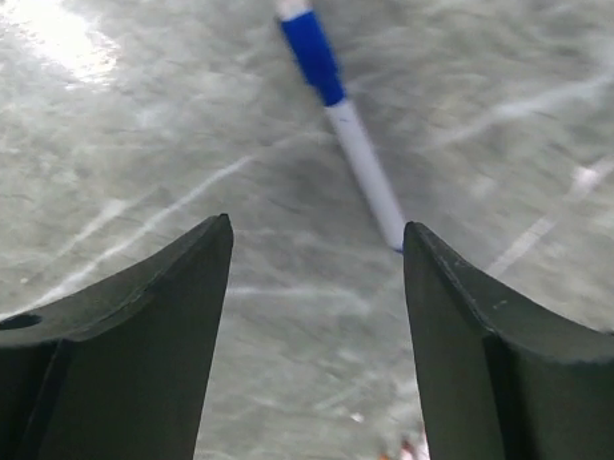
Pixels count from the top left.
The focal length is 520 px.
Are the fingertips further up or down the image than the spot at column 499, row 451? up
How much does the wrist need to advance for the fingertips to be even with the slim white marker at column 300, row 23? 5.5 cm
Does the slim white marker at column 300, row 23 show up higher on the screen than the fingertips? yes
